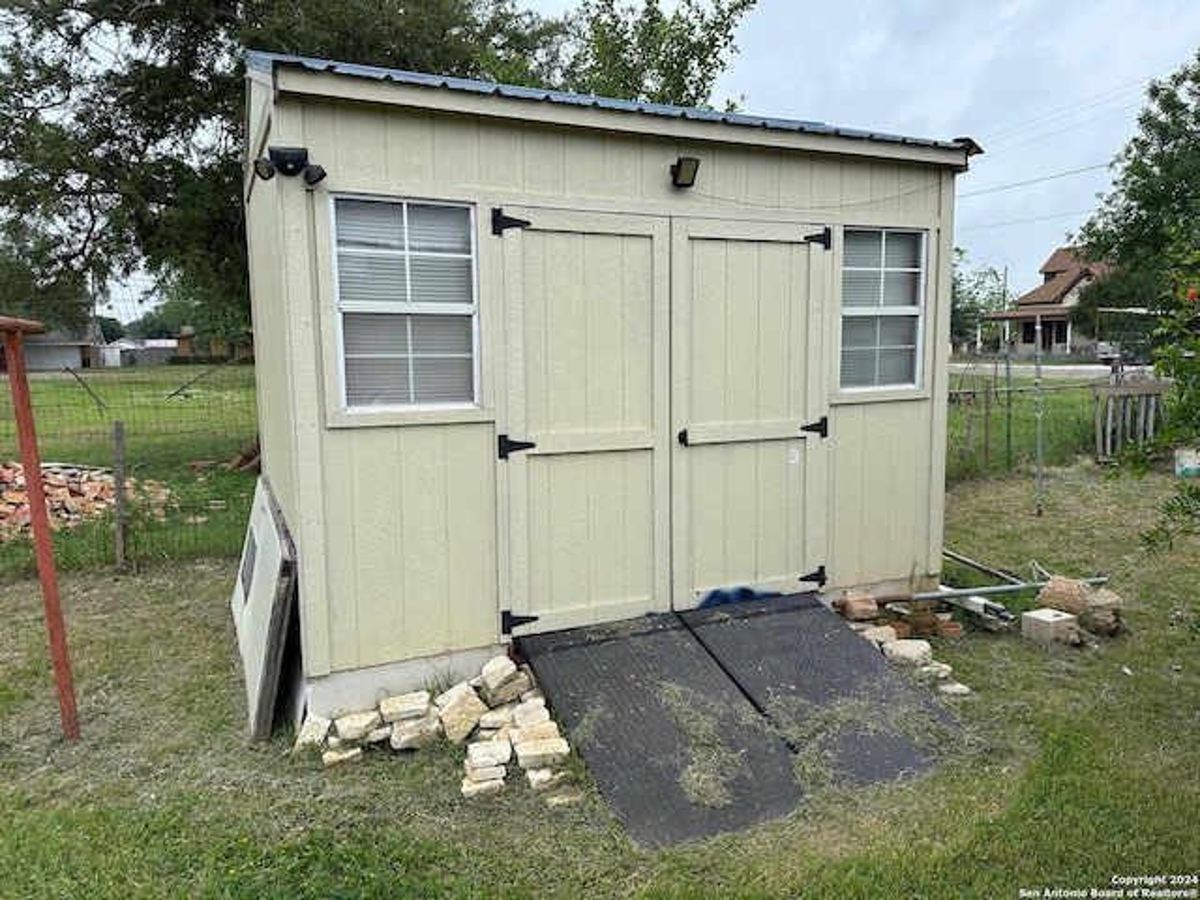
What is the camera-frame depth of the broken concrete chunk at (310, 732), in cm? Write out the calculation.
Edge pixels: (312, 713), (297, 753)
True size across the line of sight ≈ 17.6 cm
Size in pixels = √((312 - 297)² + (753 - 713)²) = 43 px
Focal length ≈ 780 px
Distance from the camera = focal length · true size / size in pixels = 780 · 17.6 / 43 = 319.3 cm
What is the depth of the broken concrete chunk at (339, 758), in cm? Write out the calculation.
Edge pixels: (321, 759), (362, 754)
True size across the line of sight ≈ 16.4 cm
Size in pixels = √((362 - 321)² + (759 - 754)²) = 41 px
Distance from the camera = focal length · true size / size in pixels = 780 · 16.4 / 41 = 312.0 cm
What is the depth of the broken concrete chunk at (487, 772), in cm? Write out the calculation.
Edge pixels: (464, 770), (506, 774)
True size across the line of sight ≈ 15.9 cm
Size in pixels = √((506 - 464)² + (774 - 770)²) = 42 px
Distance from the camera = focal length · true size / size in pixels = 780 · 15.9 / 42 = 295.3 cm
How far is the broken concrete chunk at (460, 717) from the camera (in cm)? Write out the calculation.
Edge pixels: (442, 730), (478, 694)
True size across the line of sight ≈ 21.4 cm
Size in pixels = √((478 - 442)² + (730 - 694)²) = 51 px
Distance from the camera = focal length · true size / size in pixels = 780 · 21.4 / 51 = 327.3 cm
